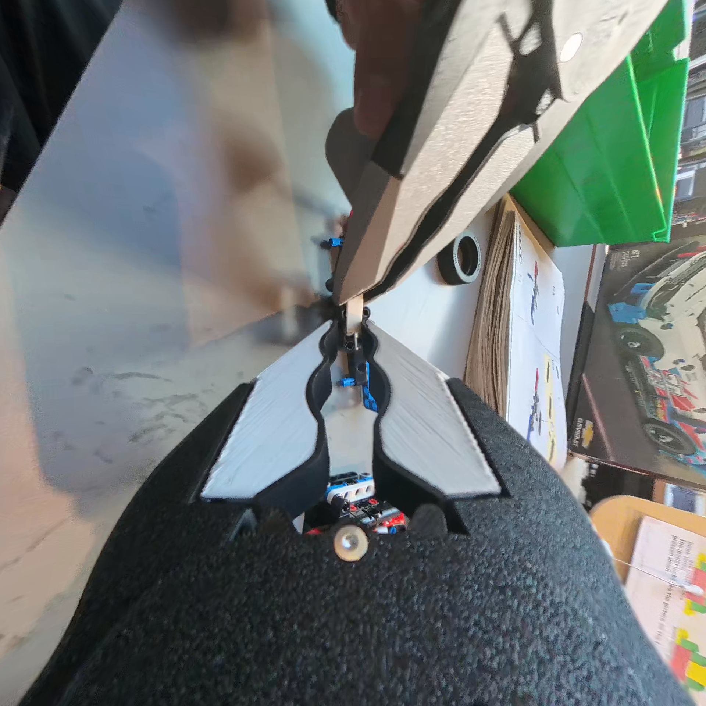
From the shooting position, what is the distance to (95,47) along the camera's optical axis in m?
0.105

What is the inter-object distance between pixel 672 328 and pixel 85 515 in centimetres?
68.0

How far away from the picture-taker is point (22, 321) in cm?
9.5

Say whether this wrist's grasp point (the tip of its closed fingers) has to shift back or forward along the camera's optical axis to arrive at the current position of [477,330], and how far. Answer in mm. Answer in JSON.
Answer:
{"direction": "forward", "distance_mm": 113}

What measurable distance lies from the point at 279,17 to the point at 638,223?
357mm

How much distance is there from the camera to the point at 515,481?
0.066 meters

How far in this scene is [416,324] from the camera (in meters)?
0.220

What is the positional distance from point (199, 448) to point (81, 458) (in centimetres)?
6.9

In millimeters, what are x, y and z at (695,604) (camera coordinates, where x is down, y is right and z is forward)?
(282, 384, 332)

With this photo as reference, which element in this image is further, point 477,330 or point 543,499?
point 477,330

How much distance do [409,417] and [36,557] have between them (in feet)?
0.438

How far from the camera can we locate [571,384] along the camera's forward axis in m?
0.501

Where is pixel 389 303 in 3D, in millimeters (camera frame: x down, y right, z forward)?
(-33, 25, 200)

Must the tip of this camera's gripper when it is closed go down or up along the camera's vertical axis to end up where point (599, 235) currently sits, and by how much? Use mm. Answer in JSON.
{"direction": "up", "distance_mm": 119}

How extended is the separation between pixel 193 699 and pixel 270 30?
0.221 m

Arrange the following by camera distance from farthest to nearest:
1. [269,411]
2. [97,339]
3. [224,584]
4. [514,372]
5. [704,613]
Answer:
[704,613] > [514,372] > [97,339] > [269,411] > [224,584]

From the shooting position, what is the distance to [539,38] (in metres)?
0.085

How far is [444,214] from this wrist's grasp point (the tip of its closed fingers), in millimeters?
65

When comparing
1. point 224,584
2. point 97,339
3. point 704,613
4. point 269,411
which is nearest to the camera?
point 224,584

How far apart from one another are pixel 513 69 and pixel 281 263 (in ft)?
0.385

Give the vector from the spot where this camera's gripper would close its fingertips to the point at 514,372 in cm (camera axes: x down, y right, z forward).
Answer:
(3.0, 13.5, 9.4)

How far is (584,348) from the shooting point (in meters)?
0.510

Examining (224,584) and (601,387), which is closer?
(224,584)

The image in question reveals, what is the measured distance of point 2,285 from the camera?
0.092m

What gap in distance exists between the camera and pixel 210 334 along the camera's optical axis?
131 millimetres

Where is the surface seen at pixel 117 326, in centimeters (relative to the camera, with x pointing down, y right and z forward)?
(-1.0, -8.8, 11.0)

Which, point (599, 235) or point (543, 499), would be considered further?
point (599, 235)
